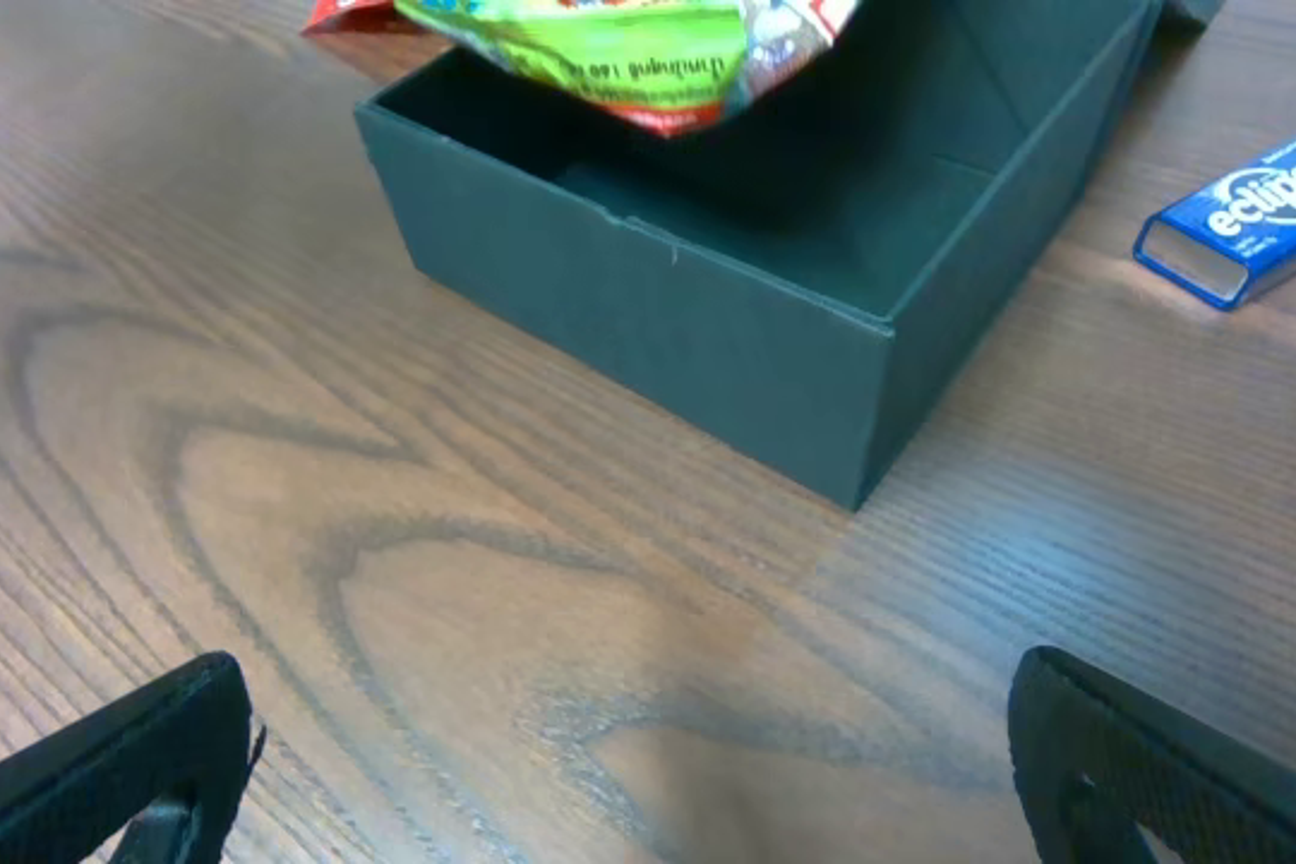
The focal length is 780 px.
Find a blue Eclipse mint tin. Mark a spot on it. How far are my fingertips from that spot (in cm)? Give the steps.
Where the fingertips would meet: at (615, 714), depth ≈ 9.5 cm
Blue Eclipse mint tin: at (1287, 207), depth ≈ 26.4 cm
Ahead = object depth - fingertip depth = 26.4 - 9.5 = 16.9 cm
Right of the fingertips ≈ 23.0 cm
Down from the fingertips ≈ -11.1 cm
Straight-line distance = √(ahead² + right² + down²) = √(16.9² + 23.0² + (-11.1)²) = 30.6 cm
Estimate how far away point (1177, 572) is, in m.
0.21
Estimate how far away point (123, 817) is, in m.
0.08
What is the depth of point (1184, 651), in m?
0.20
